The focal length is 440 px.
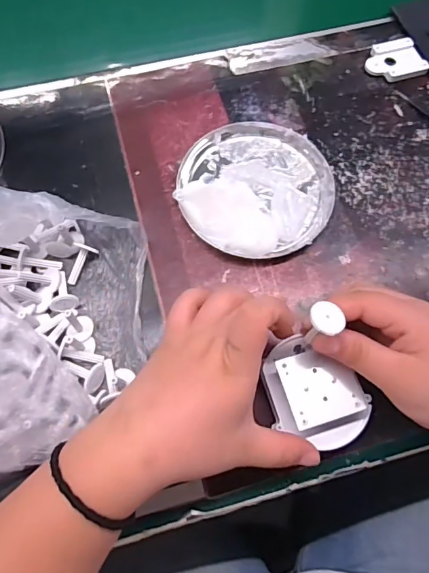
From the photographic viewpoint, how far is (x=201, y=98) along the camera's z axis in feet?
1.310

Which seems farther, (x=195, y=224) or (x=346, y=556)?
(x=346, y=556)

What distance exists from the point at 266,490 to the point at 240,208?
19.8 centimetres

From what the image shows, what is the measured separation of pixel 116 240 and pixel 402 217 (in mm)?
239

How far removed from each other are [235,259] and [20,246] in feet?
0.542

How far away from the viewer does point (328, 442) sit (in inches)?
11.21

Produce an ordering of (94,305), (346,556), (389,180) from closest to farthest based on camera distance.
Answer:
(94,305) < (389,180) < (346,556)

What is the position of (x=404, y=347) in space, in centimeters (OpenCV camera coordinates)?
(10.9, 3.2, 25.7)

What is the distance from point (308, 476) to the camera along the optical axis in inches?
11.97

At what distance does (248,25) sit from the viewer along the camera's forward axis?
0.923 m

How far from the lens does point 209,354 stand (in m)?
0.252

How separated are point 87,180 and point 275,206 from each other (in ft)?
0.541

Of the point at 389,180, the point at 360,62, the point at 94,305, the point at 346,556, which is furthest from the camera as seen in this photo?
the point at 346,556

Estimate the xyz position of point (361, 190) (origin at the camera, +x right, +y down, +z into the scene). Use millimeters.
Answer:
(126, -86, 370)

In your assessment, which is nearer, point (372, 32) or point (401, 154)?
point (401, 154)

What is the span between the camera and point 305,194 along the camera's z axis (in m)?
0.367

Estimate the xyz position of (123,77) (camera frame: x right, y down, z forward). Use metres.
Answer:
(-0.091, -0.210, 0.408)

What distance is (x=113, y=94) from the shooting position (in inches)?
15.67

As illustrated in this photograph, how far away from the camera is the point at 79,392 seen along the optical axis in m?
0.289

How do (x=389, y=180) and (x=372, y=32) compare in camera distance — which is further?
(x=372, y=32)

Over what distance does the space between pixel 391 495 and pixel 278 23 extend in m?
0.954

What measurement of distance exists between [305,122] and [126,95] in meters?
0.172

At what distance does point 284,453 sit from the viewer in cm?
26.5
